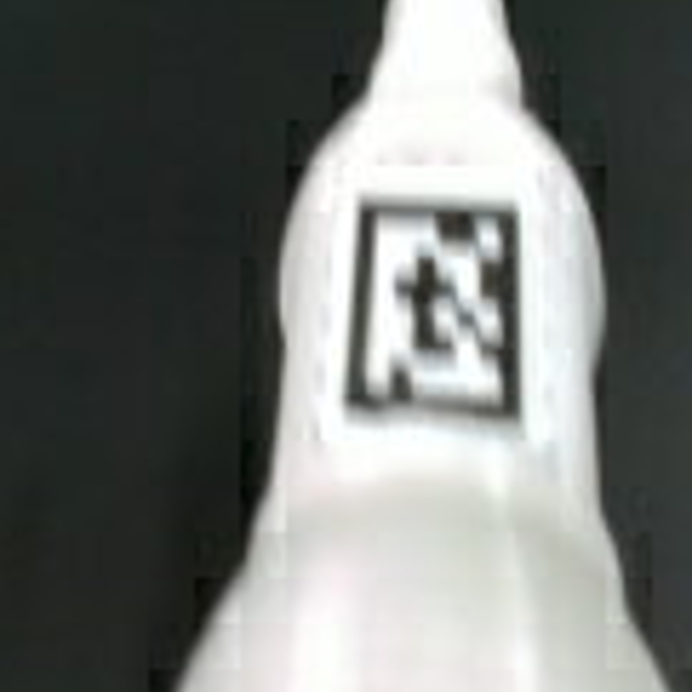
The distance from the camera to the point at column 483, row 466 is 9.1 centimeters.
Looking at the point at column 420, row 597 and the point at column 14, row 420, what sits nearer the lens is the point at column 420, row 597.
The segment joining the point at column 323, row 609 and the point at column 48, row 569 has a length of 7.6 centimeters.
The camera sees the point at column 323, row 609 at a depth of 7.9 centimeters.
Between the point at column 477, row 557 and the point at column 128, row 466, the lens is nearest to the point at column 477, row 557.
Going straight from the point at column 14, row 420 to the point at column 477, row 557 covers 9.4 centimeters.
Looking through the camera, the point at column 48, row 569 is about 14.0 centimeters away.
